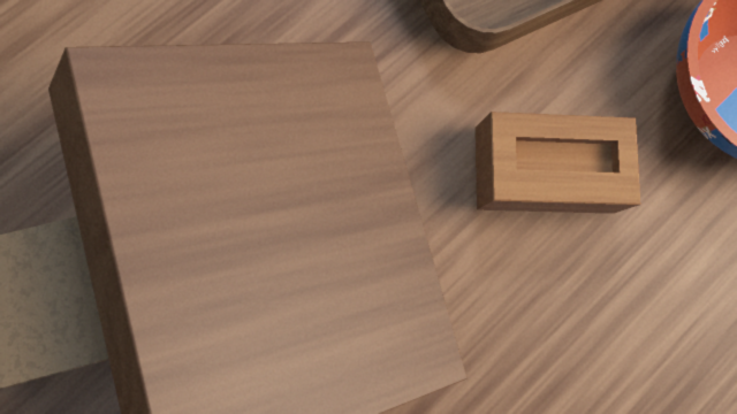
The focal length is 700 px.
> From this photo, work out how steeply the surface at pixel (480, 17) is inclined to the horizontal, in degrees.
0
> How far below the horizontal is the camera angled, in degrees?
78
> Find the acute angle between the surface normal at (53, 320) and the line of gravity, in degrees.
0
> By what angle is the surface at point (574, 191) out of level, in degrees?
0
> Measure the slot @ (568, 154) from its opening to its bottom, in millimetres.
6
